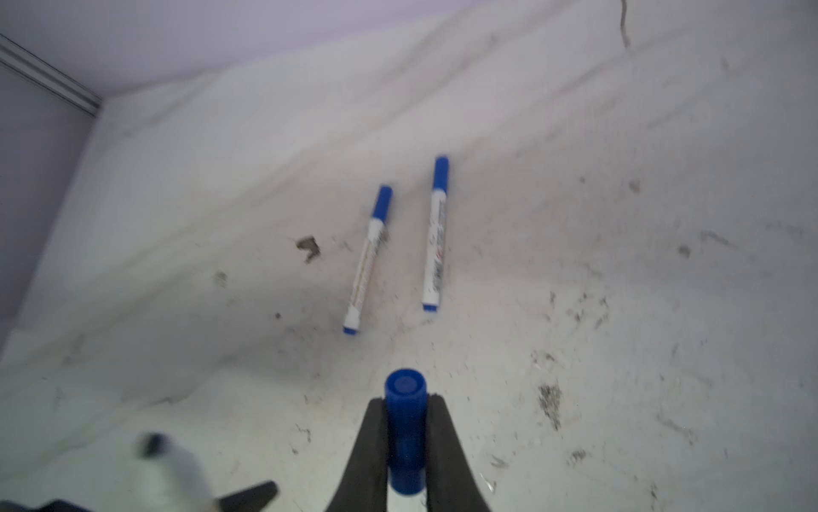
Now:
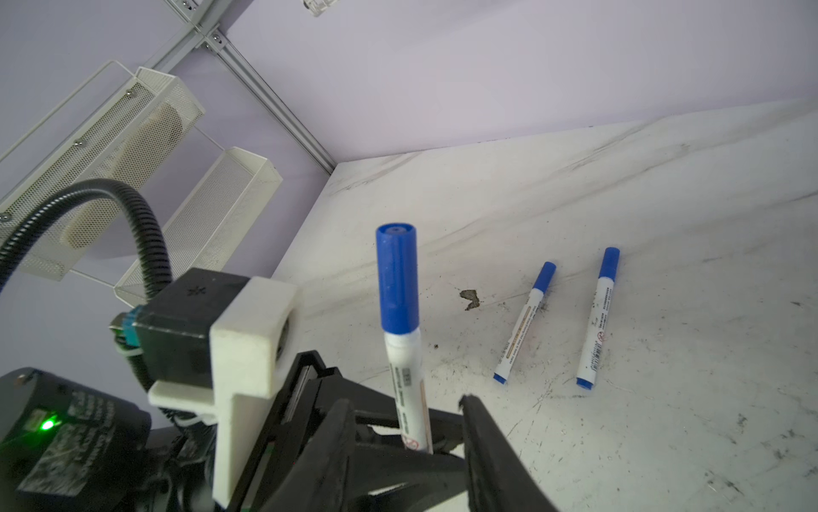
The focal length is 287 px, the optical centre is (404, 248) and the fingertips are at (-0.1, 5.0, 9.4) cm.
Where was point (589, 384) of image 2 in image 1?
[434, 306]
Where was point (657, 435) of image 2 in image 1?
[494, 335]
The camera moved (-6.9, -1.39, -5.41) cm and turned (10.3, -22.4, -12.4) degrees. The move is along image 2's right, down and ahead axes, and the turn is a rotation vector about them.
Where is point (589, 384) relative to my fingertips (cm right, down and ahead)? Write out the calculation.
Match in image 1: (434, 306)
Lens distortion: small
Without the rotation = (434, 306) rotated by (-10.3, 22.4, 12.4) degrees = (541, 394)
Disparity in x = 541 - 589 = -48 px
Pixels from centre = 541 - 404 = 137 px
Depth = (focal length * move right - pixels from centre * move ahead) / disparity = (287 * (-6.9) - 137 * (-5.41)) / (-48) = (-1980.3 - (-741.17)) / (-48) = -1239.13 / (-48) = 25.8 cm
Right of the camera ≈ 16.7 cm
Down from the camera ≈ 11.5 cm
Offset = (right, down, depth) - fingertips = (16.7, 11.5, 25.8) - (-0.1, 5.0, 9.4) = (16.8, 6.5, 16.4) cm
Would closing now pinch that exact spot? no
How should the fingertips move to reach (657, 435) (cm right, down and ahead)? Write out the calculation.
Match in image 1: (494, 335)
Lens distortion: small
Without the rotation = (494, 335) rotated by (-10.3, 22.4, 12.4) degrees = (622, 464)
Disparity in x = 622 - 657 = -35 px
Pixels from centre = 622 - 404 = 218 px
Depth = (focal length * move right - pixels from centre * move ahead) / disparity = (287 * (-6.9) - 218 * (-5.41)) / (-35) = (-1980.3 - (-1179.38)) / (-35) = -800.92 / (-35) = 22.9 cm
Right of the camera ≈ 20.2 cm
Down from the camera ≈ 14.0 cm
Offset = (right, down, depth) - fingertips = (20.2, 14.0, 22.9) - (-0.1, 5.0, 9.4) = (20.3, 9.0, 13.5) cm
Would closing now pinch that exact spot? no
